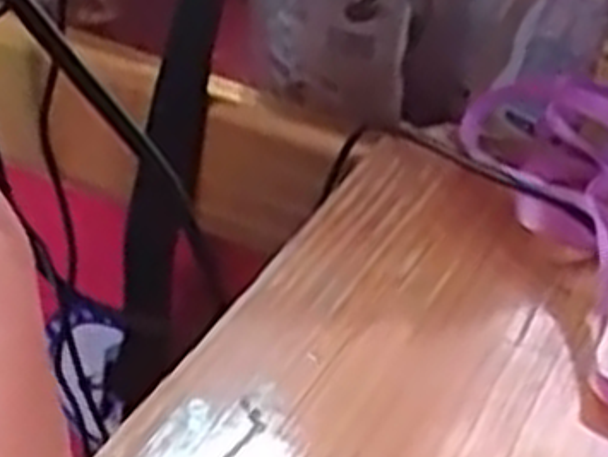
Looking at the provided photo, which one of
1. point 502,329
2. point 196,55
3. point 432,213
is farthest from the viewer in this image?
point 196,55

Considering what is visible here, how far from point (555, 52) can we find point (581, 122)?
62mm

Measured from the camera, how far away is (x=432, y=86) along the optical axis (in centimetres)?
59.8

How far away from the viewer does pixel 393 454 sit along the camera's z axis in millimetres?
334

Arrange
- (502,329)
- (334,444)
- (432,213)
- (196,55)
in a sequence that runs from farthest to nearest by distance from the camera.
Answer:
(196,55) → (432,213) → (502,329) → (334,444)

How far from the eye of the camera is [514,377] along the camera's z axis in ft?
1.21

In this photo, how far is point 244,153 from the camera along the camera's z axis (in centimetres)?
56.4

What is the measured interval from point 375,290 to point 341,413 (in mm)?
61

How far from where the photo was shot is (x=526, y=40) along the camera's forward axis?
548 millimetres

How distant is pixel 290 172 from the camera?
0.55 meters

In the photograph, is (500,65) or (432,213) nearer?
(432,213)

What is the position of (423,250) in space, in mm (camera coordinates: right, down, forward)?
(38, 7, 427)

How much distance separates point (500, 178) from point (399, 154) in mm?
45

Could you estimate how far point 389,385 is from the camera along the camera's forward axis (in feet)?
1.19

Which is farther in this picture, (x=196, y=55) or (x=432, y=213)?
(x=196, y=55)

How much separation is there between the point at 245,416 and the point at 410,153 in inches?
6.30

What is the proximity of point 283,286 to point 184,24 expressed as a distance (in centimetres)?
18.2

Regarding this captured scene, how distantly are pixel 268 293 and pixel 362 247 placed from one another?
0.127 ft

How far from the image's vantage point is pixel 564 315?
1.323ft

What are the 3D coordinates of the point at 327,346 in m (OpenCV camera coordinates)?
(0.007, 0.033, 0.383)

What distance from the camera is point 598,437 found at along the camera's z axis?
1.194ft

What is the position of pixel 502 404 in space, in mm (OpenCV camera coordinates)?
(52, 46, 358)

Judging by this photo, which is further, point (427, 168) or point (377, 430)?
point (427, 168)
